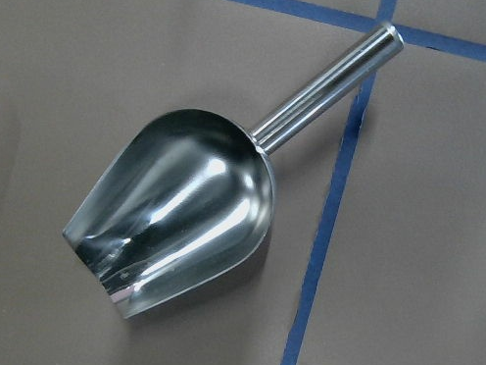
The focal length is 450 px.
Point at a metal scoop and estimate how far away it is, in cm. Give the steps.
Position in the image: (178, 211)
Edges: (91, 271), (400, 38)
Apparent span = √((400 - 91)² + (271 - 38)²) = 387 px
Physical span ≈ 23.2 cm
Distance = focal length × physical span / apparent span = 450 × 23.2 / 387 = 27.0 cm
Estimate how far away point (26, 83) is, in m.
0.309
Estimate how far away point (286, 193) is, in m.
0.301
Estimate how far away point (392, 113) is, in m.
0.293
